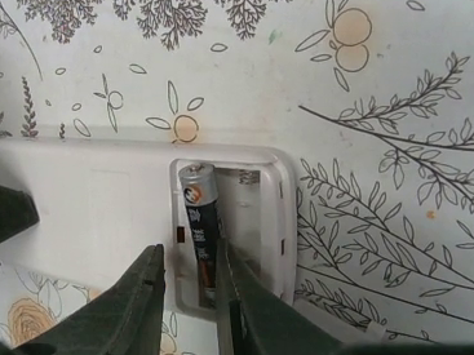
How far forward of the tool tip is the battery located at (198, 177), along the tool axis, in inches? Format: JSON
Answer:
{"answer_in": 0.5}
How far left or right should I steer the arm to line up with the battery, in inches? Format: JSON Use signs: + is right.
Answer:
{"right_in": 0.1}
